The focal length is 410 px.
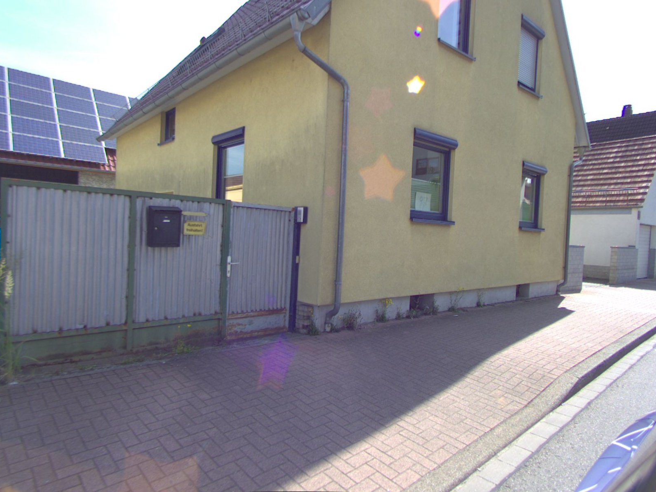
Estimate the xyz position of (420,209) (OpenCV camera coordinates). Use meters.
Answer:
(1.50, -0.57, 6.78)

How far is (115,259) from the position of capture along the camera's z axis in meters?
3.84

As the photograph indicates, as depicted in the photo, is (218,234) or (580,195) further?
(580,195)

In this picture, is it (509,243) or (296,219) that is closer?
(296,219)

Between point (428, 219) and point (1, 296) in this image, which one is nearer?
point (1, 296)

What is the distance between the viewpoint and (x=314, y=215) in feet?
16.7

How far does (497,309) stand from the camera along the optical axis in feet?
25.6

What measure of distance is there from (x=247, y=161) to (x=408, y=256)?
2.82 m

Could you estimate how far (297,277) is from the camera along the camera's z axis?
4.91 m

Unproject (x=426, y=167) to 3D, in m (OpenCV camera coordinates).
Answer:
(1.58, -1.24, 6.72)

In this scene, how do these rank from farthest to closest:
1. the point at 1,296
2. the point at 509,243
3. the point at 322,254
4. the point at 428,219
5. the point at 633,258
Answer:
the point at 633,258 → the point at 509,243 → the point at 428,219 → the point at 322,254 → the point at 1,296

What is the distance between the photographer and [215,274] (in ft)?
15.3

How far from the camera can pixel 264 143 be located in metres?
5.02

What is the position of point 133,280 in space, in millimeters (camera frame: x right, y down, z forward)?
(-1970, 333, 3989)

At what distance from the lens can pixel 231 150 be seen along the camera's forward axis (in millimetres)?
5591

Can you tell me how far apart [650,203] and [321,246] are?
665 inches

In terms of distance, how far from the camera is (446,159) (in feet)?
22.6

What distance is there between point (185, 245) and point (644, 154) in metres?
19.7

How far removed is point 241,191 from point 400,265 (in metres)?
2.61

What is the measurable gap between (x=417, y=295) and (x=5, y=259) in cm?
547

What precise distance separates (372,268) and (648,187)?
1541 centimetres

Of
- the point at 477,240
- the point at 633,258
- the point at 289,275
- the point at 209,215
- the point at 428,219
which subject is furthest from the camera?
the point at 633,258

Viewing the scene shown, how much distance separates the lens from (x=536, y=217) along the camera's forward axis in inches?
368
